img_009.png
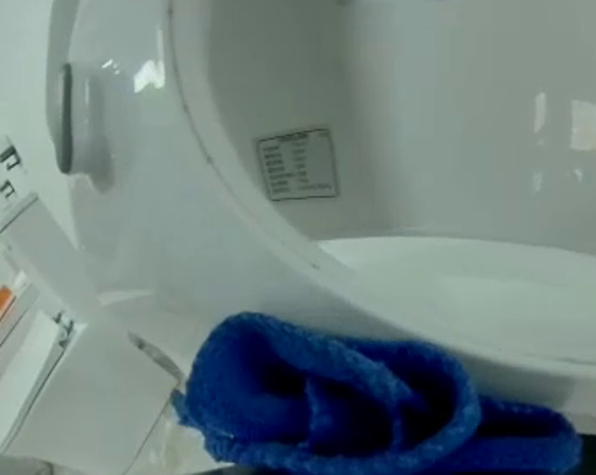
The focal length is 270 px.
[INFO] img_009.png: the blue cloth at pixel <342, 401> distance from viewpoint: 3.2 inches
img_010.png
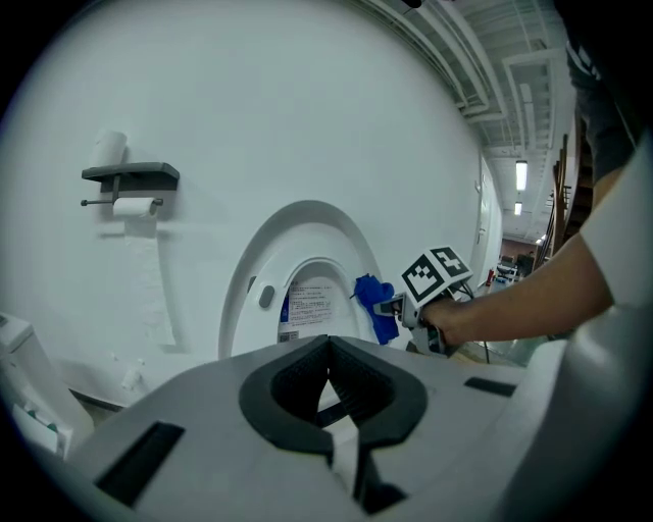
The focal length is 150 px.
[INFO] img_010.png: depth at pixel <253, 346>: 8.7 inches
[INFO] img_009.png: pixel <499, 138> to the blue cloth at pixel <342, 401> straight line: 5.0 inches
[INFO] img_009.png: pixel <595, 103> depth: 2.6 inches
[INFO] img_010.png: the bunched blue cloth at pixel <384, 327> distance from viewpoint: 12.1 inches
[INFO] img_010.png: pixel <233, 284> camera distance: 8.9 inches
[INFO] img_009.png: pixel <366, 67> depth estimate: 4.6 inches
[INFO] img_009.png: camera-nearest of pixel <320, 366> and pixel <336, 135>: pixel <320, 366>
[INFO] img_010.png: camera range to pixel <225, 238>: 15.0 inches
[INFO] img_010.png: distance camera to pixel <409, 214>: 27.3 inches
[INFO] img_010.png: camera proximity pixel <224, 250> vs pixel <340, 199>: pixel <224, 250>
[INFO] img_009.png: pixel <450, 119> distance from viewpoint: 4.1 inches
